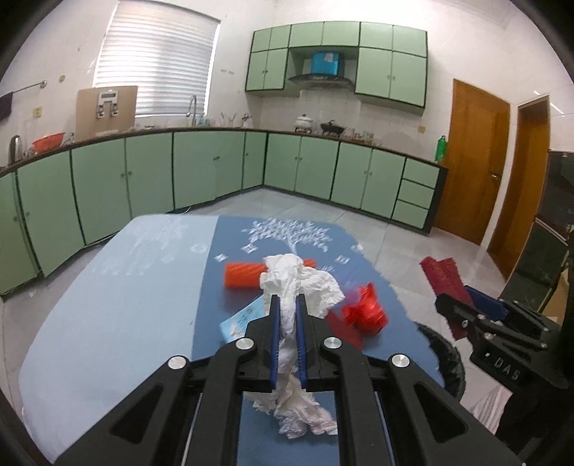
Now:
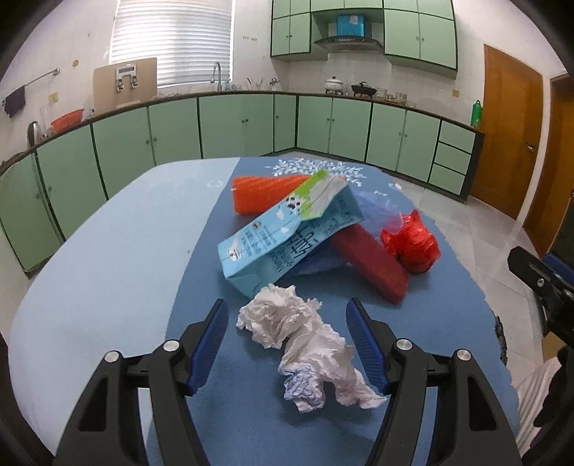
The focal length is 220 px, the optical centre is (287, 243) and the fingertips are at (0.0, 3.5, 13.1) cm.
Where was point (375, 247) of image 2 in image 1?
[337, 322]
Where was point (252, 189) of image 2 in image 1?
[242, 274]
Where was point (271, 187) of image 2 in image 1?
[257, 272]
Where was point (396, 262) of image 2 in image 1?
[353, 330]
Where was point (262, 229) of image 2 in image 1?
[254, 314]
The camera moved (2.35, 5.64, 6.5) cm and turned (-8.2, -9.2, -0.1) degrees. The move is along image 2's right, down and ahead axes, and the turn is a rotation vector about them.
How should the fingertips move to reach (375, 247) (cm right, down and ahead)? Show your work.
Same point in image 1: (337, 322)
Lens distortion: too large to triangulate
Depth by eye: about 18.4 cm
Right of the camera: about 7.8 cm
Down from the camera: about 0.3 cm
Offset = (right, down, depth) - fingertips = (7.8, 0.3, 18.4) - (0.0, 3.5, 13.1) = (7.8, -3.2, 5.3) cm
If I closed now, would that point be between the fingertips? no
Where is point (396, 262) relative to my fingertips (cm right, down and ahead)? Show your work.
Same point in image 1: (353, 330)
Lens distortion: too large to triangulate
Depth by eye: about 18.7 cm
Right of the camera: about 10.2 cm
Down from the camera: about 1.7 cm
Offset = (right, down, depth) - fingertips = (10.2, 1.7, 18.7) - (0.0, 3.5, 13.1) = (10.2, -1.8, 5.6) cm
If I closed now, would that point be between the fingertips? no
